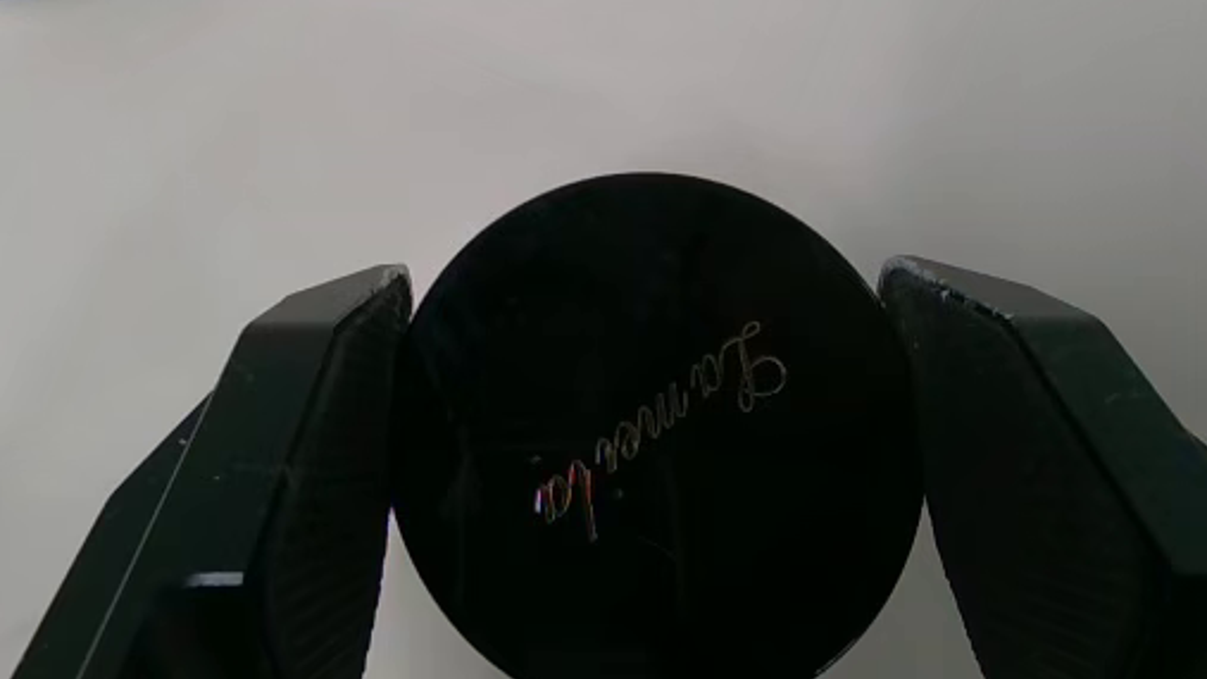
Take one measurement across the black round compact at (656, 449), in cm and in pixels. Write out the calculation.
Physical size ≈ 4.5 cm
Endpoints: (394, 449), (915, 449)
Apparent size = 915 − 394 = 521 px
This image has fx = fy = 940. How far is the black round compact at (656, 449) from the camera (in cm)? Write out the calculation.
Depth = focal length × physical size ÷ apparent size = 940 × 4.5 ÷ 521 = 8.1 cm
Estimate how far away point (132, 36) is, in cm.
13.6
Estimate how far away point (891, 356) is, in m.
0.083
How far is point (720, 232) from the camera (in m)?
0.085
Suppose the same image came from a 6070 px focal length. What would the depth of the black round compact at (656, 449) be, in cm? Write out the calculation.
Depth = focal length × physical size ÷ apparent size = 6070 × 4.5 ÷ 521 = 52.4 cm
